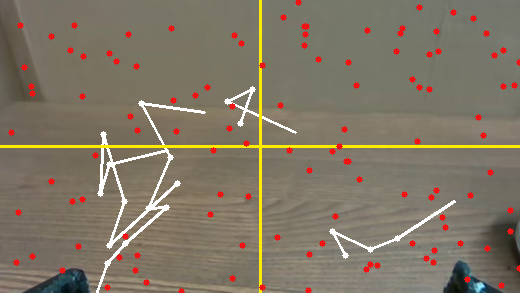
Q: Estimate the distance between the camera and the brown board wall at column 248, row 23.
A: Roughly 57.6 cm.
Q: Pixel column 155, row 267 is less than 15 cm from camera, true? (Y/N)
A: N.
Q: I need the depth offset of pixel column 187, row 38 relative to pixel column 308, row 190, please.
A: Roughly 18.1 cm.
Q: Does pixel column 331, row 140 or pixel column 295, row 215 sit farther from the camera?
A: Pixel column 331, row 140.
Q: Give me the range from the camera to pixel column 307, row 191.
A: Roughly 41.6 cm.
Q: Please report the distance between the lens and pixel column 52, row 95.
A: Roughly 68.6 cm.
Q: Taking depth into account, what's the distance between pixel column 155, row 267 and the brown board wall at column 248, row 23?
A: Roughly 39.5 cm.
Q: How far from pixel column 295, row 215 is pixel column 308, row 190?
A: Roughly 4.7 cm.
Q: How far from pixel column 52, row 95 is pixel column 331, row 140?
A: Roughly 51.3 cm.
